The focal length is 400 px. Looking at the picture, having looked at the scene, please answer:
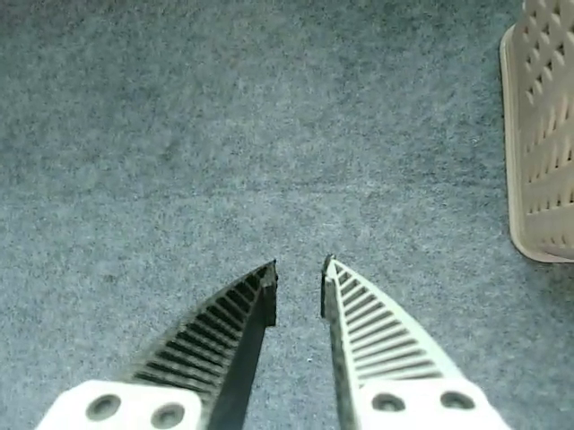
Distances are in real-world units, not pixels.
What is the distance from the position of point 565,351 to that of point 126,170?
0.329 metres

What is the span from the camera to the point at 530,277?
0.783 feet

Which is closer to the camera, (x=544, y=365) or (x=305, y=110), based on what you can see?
(x=544, y=365)

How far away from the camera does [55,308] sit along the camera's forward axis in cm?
34.9

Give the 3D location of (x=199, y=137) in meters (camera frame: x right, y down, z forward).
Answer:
(-0.067, -0.060, 0.313)

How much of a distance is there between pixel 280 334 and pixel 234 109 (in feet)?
0.551

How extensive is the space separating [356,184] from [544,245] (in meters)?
0.114

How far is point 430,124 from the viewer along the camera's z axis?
260mm

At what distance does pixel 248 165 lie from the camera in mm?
299

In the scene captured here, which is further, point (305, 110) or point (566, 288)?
point (305, 110)

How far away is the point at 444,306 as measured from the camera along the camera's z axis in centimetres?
25.2

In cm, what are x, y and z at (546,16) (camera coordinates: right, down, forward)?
(11.6, -8.9, 18.0)

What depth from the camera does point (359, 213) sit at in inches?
10.69

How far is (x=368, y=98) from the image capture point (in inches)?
10.78

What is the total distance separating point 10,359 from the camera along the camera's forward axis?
0.362 metres

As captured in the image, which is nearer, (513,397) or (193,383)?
(193,383)

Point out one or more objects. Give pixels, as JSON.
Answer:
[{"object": "basket", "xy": [542, 135]}]

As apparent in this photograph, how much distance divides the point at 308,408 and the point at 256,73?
0.241 m
